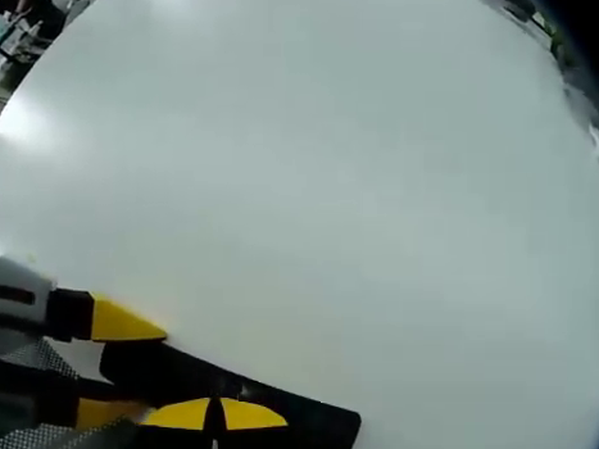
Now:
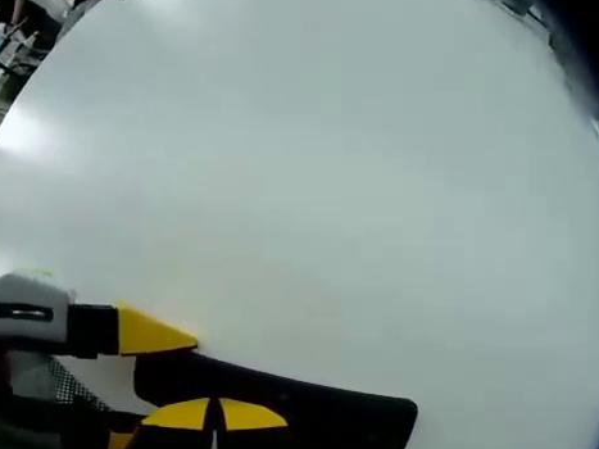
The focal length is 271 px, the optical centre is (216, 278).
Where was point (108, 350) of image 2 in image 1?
[81, 335]
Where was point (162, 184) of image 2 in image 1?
[147, 178]
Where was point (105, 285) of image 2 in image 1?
[90, 273]
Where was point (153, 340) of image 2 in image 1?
[124, 329]
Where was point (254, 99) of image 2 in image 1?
[241, 98]
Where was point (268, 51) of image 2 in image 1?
[260, 51]
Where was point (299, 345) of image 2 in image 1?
[266, 340]
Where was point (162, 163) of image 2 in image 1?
[148, 158]
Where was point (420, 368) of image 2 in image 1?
[387, 372]
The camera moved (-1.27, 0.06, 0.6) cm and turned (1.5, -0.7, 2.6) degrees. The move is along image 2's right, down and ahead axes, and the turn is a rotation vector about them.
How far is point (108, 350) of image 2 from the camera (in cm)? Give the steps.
Match in image 1: (81, 335)
Lens distortion: too large to triangulate
Depth: about 11.2 cm
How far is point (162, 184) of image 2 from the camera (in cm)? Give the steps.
Match in image 1: (147, 178)
Lens distortion: too large to triangulate
Depth: about 17.5 cm
